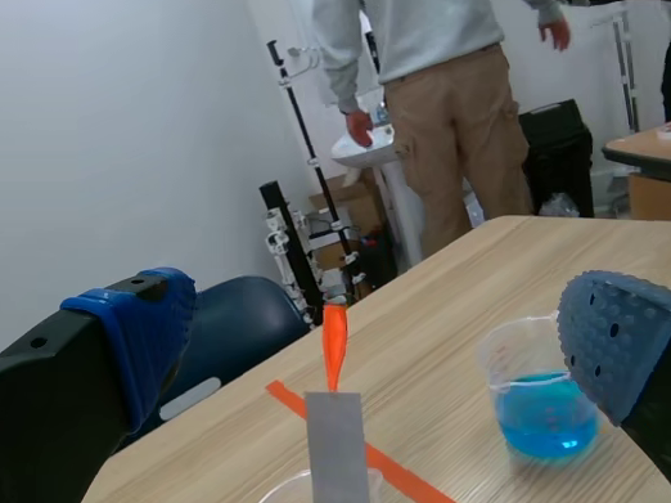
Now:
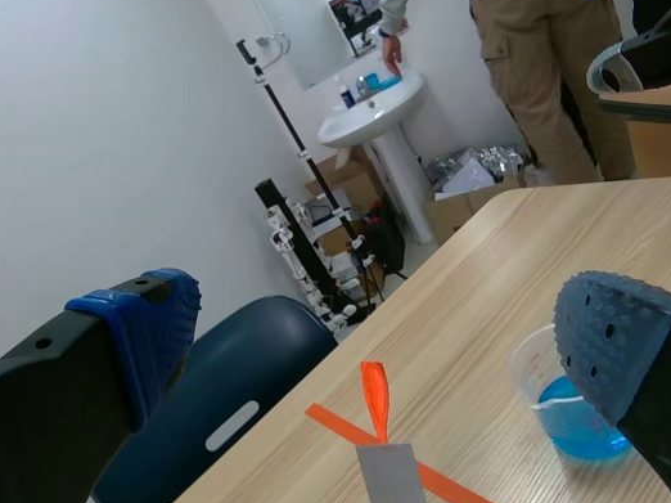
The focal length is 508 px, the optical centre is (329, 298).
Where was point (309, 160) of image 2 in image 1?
[317, 168]
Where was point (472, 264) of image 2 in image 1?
[457, 275]
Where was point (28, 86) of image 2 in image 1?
[56, 42]
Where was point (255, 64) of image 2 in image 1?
[281, 67]
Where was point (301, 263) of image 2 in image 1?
[291, 268]
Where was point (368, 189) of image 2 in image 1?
[370, 213]
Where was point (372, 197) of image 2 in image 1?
[373, 221]
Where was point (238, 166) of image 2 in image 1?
[247, 164]
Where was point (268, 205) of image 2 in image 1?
[269, 206]
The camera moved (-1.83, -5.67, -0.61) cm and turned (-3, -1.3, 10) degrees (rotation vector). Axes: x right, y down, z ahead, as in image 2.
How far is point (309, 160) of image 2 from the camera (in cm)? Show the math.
In image 1: (317, 168)
Lens distortion: small
With the camera's turn undone = (317, 168) rotated by (3, 1.3, -10) degrees = (303, 143)
Parallax in y = 143 - 160 = -17 px
Pixels from centre = 143 - 298 = -155 px
Depth = (focal length * move down - pixels from centre * move ahead) / parallax = (508 * (-5.67) - (-155) * (-0.61)) / (-17) = (-2880.36 - 94.55) / (-17) = -2974.91 / (-17) = 175.0 cm
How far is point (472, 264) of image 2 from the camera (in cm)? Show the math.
In image 1: (457, 275)
Lens distortion: small
With the camera's turn undone = (457, 275) rotated by (3, 1.3, -10) degrees = (462, 225)
Parallax in y = 225 - 264 = -39 px
Pixels from centre = 225 - 298 = -73 px
Depth = (focal length * move down - pixels from centre * move ahead) / parallax = (508 * (-5.67) - (-73) * (-0.61)) / (-39) = (-2880.36 - 44.53) / (-39) = -2924.89 / (-39) = 75.0 cm
